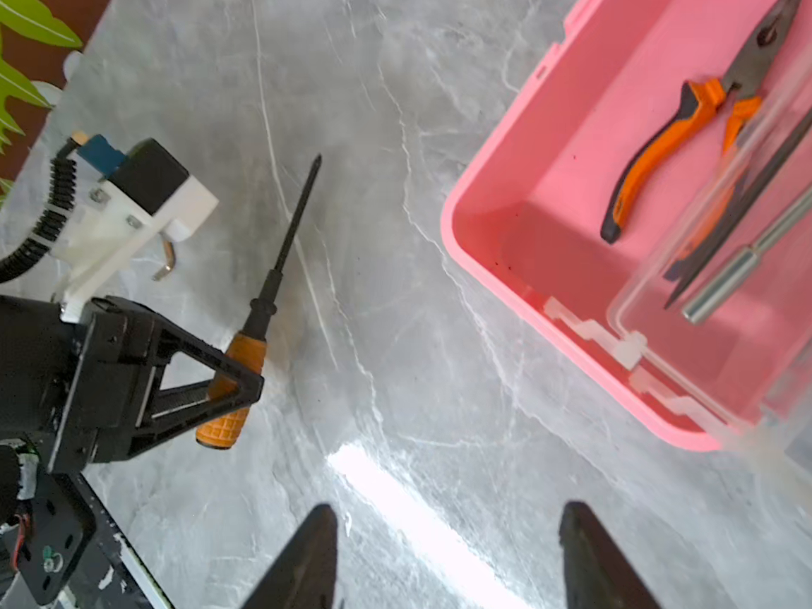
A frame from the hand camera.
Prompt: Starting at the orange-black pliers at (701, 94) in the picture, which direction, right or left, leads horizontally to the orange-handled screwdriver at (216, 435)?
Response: Left

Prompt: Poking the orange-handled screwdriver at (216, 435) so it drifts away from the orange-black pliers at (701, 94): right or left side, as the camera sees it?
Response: Right

